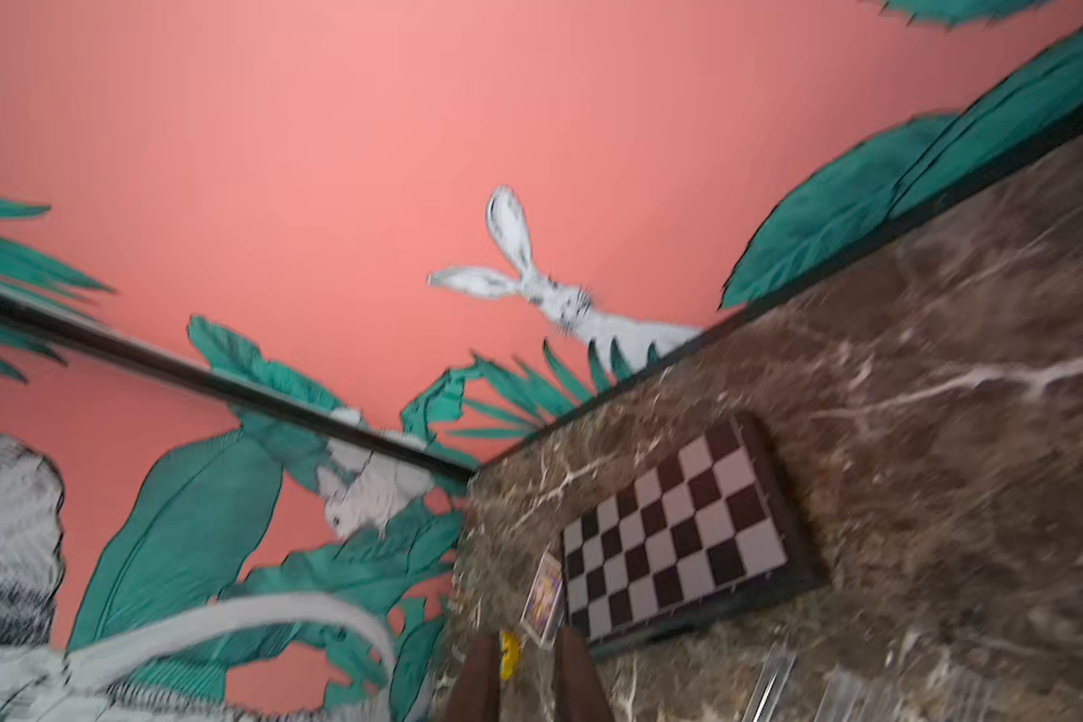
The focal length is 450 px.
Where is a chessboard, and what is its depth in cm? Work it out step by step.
Position in the image: (692, 548)
Edges: (640, 475), (705, 622)
Size in pixels = √((705 - 640)² + (622 - 475)²) = 161 px
True size ≈ 14.5 cm
Depth = focal length · true size / size in pixels = 450 · 14.5 / 161 = 40.5 cm
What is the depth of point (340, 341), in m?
0.690
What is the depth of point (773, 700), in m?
0.337
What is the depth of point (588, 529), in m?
0.536
